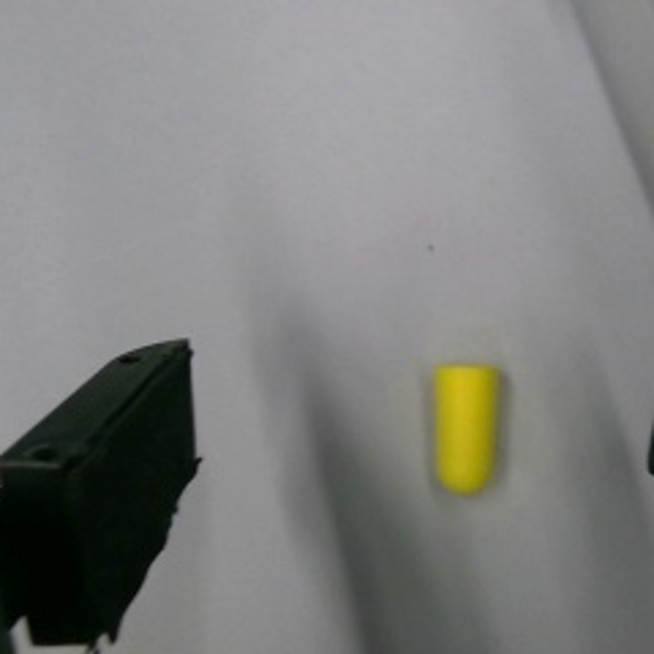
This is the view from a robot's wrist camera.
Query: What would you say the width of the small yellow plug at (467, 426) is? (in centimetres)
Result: 1.1 centimetres
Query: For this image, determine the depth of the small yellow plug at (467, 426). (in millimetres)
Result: 110 millimetres
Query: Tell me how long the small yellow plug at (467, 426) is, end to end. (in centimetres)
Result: 2.4 centimetres
